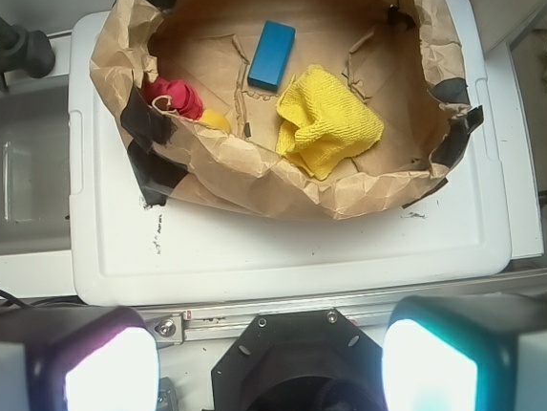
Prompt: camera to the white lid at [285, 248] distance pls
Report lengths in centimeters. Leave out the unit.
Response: 30.1

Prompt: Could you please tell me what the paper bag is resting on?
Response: A white plastic lid or tub

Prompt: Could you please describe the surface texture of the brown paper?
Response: The brown paper looks creased and crumpled.

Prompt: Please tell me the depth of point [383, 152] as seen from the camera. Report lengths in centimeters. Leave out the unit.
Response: 30.2

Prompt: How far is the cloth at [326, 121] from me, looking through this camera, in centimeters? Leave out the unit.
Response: 24.6

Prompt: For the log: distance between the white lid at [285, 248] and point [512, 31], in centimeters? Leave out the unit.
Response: 29.7

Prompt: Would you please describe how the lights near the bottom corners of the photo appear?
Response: They are very bright and overexposed, with a pinkish-purple tint on the left and a teal tint on the right.

